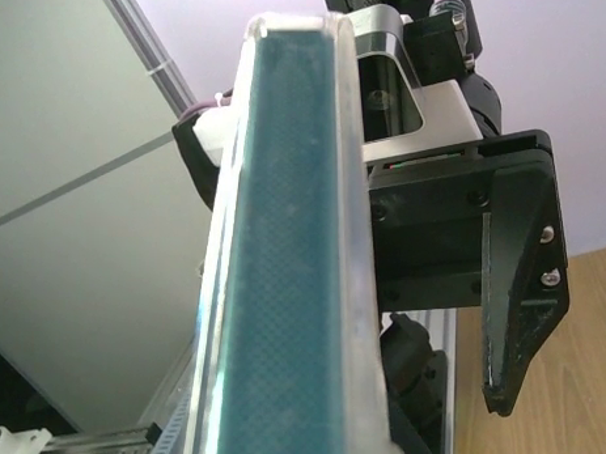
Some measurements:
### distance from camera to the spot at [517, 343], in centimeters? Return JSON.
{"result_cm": 16.4}

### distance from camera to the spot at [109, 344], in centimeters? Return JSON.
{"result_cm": 127.5}

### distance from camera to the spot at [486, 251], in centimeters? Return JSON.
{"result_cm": 17.0}

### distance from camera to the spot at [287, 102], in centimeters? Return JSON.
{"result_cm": 7.1}

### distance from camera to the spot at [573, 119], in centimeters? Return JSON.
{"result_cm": 68.4}

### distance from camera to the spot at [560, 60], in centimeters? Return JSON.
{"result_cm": 65.2}

